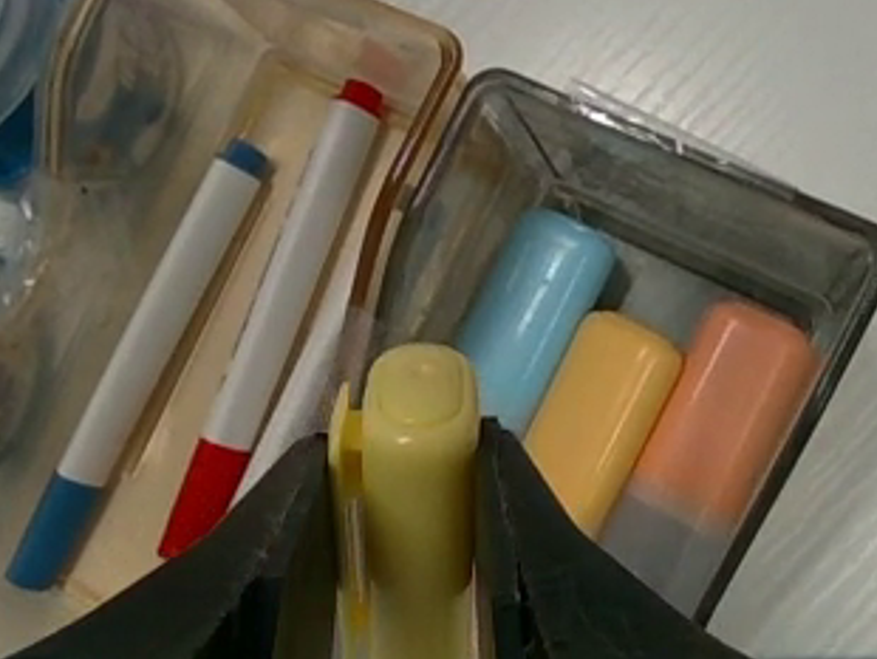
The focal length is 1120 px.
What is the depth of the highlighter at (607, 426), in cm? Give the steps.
True span ~ 2.2 cm
Edge pixels: (547, 396), (644, 445)
Apparent span = sqrt((644 - 547)**2 + (445 - 396)**2) = 109 px
Distance = focal length * true span / apparent span = 1120 * 2.2 / 109 = 22.6 cm
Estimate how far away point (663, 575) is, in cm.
22.1
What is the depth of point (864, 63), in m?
0.250
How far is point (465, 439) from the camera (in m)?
0.133
